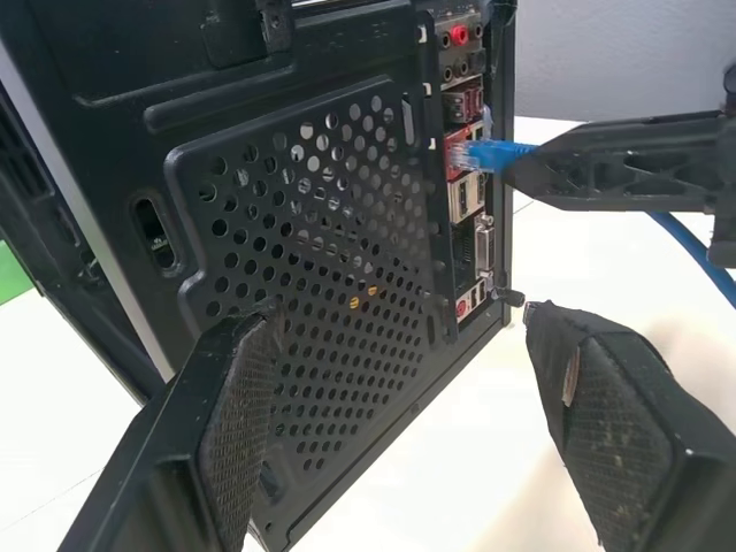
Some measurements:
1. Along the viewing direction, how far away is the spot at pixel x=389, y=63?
15.3 centimeters
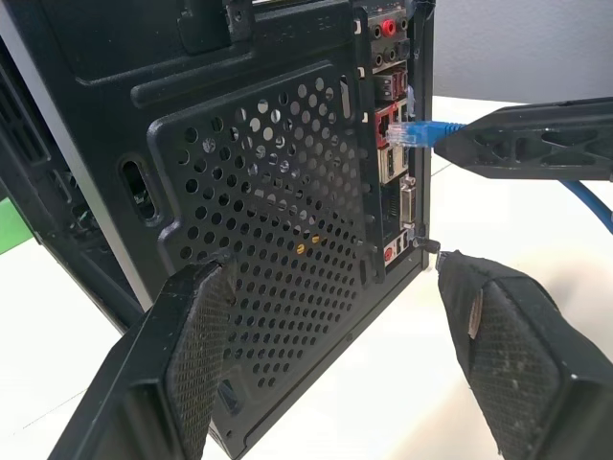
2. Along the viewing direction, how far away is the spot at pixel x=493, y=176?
15.8 centimeters
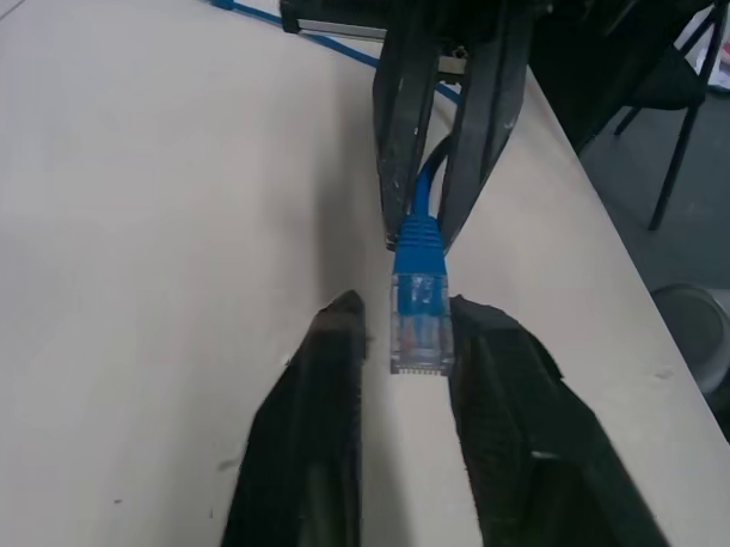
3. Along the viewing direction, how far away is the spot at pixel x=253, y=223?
21.4 centimeters
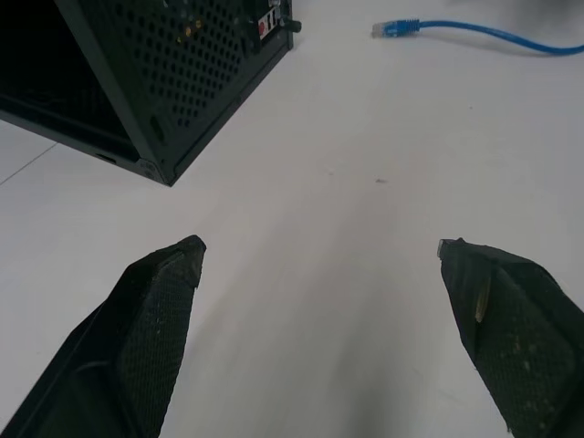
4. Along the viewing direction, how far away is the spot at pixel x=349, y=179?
23.6 centimeters
